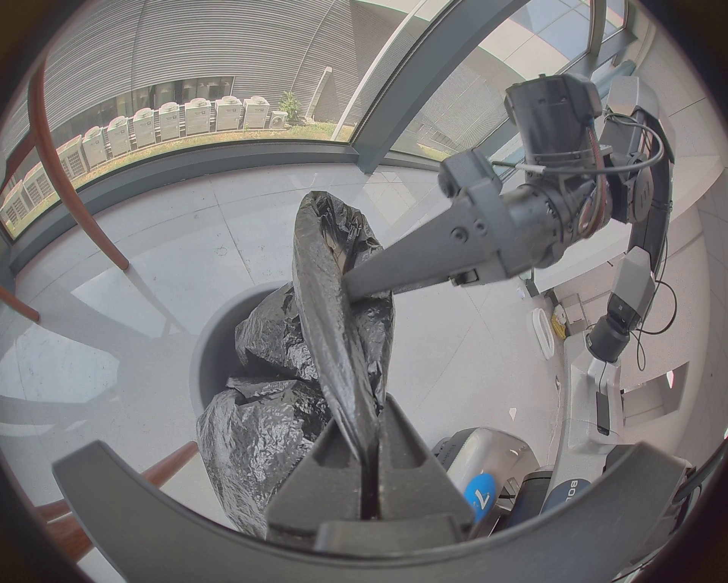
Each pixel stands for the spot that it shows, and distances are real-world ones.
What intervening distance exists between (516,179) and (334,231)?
3.009m

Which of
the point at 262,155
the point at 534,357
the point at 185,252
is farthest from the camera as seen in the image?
the point at 534,357

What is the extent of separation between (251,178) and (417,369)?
80.6cm

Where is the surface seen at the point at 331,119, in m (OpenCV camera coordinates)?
(-0.128, -0.689, 0.626)

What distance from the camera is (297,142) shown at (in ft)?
2.058

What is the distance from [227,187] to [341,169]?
488 mm

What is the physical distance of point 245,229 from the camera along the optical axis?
1.535 feet

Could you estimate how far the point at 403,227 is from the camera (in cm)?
82.6

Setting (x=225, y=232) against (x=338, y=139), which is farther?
(x=338, y=139)

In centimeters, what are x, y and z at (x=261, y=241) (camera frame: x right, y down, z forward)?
(-27.1, -13.5, 48.0)

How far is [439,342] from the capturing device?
2.200ft

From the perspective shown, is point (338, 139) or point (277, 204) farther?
point (338, 139)

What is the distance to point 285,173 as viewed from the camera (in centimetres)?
61.0

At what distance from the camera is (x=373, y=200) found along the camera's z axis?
2.610 ft

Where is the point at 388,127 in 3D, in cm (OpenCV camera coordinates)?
(10.4, -67.4, 66.3)

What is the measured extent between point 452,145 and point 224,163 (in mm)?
1628

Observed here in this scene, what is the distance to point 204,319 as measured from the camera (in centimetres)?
34.7

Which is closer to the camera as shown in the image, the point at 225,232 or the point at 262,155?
the point at 225,232

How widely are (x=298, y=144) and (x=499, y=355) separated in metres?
1.324

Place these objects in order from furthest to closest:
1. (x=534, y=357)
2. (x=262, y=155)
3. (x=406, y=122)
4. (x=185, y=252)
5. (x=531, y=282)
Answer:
(x=531, y=282), (x=534, y=357), (x=406, y=122), (x=262, y=155), (x=185, y=252)

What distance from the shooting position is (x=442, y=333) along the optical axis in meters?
0.696

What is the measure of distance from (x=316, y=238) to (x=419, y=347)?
1.968ft

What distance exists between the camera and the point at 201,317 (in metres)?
0.344
